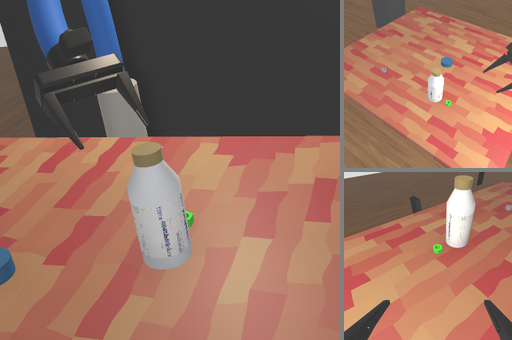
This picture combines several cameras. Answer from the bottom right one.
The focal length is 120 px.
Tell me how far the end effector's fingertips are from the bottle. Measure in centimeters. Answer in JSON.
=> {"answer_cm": 16.2}
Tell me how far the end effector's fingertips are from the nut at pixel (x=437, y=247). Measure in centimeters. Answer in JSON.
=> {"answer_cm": 16.8}
